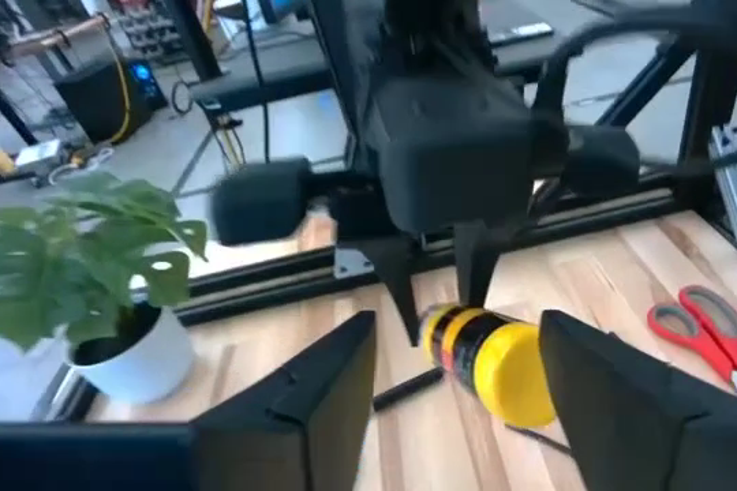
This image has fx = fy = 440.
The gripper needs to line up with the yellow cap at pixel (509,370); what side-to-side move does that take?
1.9cm to the right
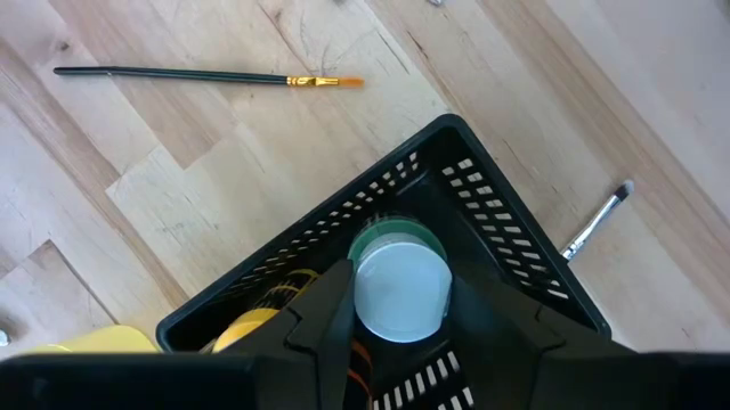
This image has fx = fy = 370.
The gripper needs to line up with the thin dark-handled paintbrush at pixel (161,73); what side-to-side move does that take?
12.2cm to the left
